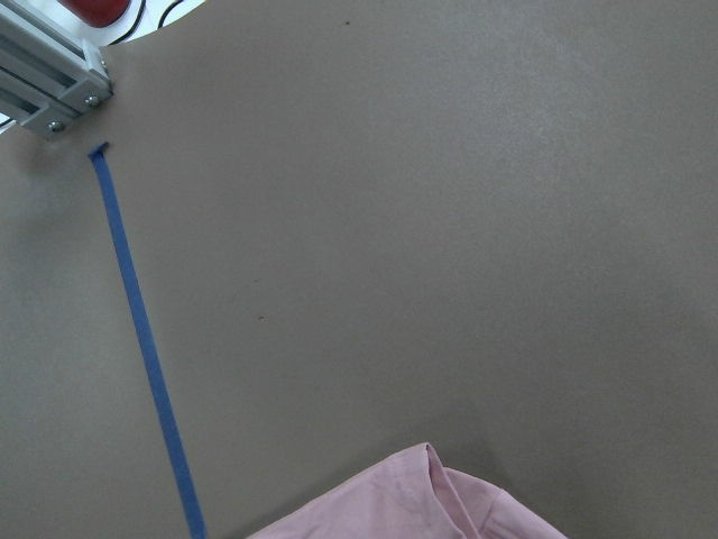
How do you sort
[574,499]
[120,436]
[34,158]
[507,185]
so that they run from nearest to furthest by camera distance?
1. [574,499]
2. [507,185]
3. [120,436]
4. [34,158]

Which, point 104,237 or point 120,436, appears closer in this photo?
point 120,436

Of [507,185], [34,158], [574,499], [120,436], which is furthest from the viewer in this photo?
[34,158]

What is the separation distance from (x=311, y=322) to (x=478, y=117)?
138 mm

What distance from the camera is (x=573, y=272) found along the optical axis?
23.8 centimetres

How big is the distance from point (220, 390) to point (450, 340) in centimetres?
12.9

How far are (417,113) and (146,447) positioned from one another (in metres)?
0.239

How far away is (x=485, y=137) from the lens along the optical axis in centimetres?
26.4

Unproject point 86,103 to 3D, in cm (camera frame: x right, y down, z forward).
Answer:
(-18.2, -10.9, 34.4)

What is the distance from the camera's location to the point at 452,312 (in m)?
0.252

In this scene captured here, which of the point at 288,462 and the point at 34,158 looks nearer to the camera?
the point at 288,462

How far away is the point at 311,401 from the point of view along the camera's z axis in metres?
0.267

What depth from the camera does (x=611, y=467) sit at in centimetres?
21.7

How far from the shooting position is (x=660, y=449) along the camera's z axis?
0.212 m

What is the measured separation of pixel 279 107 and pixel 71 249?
168 mm

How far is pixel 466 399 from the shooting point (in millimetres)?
242

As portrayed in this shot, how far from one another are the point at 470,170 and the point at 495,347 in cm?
9.0

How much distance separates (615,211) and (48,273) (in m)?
0.342

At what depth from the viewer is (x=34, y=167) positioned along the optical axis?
368 mm

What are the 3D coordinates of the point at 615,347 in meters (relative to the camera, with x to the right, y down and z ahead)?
(0.111, 0.035, 0.226)

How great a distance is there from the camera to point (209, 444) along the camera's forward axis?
0.921 feet

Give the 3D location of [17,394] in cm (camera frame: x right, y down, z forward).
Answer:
(-22.1, 8.2, 33.3)
